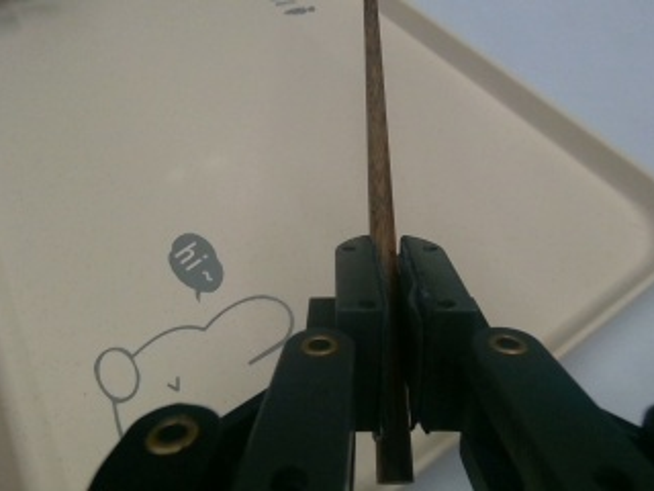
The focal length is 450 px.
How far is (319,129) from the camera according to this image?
0.743ft

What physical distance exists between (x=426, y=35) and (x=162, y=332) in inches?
8.50

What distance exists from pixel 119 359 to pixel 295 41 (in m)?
0.20

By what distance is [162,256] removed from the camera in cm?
19.0

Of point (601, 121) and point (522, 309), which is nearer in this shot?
point (522, 309)

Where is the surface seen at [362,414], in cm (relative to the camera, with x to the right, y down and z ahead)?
(0.6, 2.9, 7.7)

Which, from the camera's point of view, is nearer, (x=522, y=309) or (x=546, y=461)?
(x=546, y=461)

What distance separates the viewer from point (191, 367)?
6.42 inches

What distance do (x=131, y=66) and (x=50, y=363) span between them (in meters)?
0.18

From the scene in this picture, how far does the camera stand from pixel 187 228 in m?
0.20

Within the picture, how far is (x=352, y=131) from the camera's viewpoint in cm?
22.4

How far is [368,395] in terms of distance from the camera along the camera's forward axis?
77 mm

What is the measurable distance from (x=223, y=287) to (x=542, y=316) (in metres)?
0.12

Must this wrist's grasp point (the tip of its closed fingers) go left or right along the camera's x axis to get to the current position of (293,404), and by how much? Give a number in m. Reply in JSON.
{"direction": "left", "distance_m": 0.018}

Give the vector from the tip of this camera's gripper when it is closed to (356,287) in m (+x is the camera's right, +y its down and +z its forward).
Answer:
(-0.008, 0.001, -0.030)

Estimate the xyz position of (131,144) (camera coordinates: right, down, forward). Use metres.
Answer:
(-0.098, -0.051, 0.228)

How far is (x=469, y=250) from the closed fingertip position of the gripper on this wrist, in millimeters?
85

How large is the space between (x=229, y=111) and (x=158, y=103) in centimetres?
4.1

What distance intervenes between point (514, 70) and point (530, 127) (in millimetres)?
52

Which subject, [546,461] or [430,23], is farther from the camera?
[430,23]

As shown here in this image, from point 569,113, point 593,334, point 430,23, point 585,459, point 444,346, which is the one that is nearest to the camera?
point 585,459

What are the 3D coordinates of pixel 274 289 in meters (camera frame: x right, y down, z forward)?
(-0.021, 0.018, 0.178)

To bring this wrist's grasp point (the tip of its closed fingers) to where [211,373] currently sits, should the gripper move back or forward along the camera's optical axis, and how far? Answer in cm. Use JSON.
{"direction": "forward", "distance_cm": 5.0}

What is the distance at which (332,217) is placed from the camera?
196 mm

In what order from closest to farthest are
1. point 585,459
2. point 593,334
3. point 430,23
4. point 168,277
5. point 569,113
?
1. point 585,459
2. point 593,334
3. point 168,277
4. point 569,113
5. point 430,23

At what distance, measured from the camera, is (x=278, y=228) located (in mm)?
195

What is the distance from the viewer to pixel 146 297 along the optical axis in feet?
0.59
